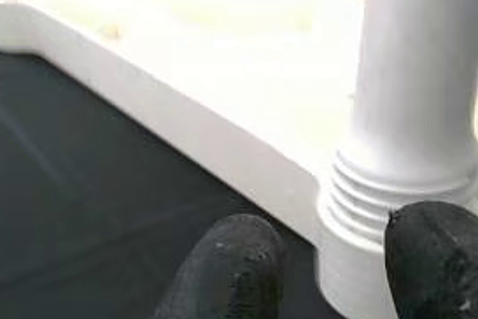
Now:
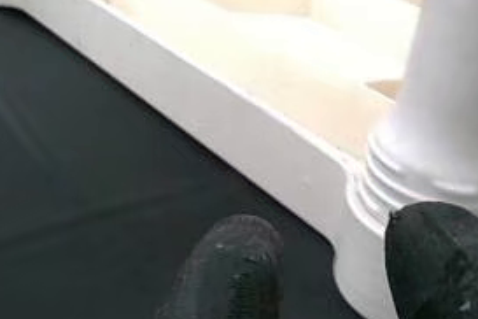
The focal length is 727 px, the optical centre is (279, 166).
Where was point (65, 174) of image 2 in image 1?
[92, 203]
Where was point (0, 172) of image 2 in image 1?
[33, 207]
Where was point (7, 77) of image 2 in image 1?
[34, 119]
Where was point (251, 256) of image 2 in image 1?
on the gripper
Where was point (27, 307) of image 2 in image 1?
out of view
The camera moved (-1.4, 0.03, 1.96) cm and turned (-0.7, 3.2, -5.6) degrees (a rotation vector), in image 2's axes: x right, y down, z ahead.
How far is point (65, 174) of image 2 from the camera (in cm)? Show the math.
Match in image 1: (92, 203)
Lens distortion: small
With the camera's turn undone = (92, 203) rotated by (0.7, -3.2, 5.6) degrees = (46, 174)
Shift in x = 46 − 65 = -19 px
Pixels from centre = 46 − 279 = -233 px
Depth = (focal length × move right − pixels from centre × move ahead) ÷ shift = (727 × (-1.4) − (-233) × 1.96) ÷ (-19) = (-1017.8 − (-456.68)) ÷ (-19) = -561.12 ÷ (-19) = 29.5 cm
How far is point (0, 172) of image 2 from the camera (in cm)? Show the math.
Match in image 1: (33, 207)
Lens distortion: small
With the camera's turn undone = (33, 207) rotated by (0.7, -3.2, 5.6) degrees = (-15, 172)
Shift in x = -15 − 0 = -15 px
Pixels from centre = -15 − 279 = -294 px
Depth = (focal length × move right − pixels from centre × move ahead) ÷ shift = (727 × (-1.4) − (-294) × 1.96) ÷ (-15) = (-1017.8 − (-576.24)) ÷ (-15) = -441.56 ÷ (-15) = 29.4 cm
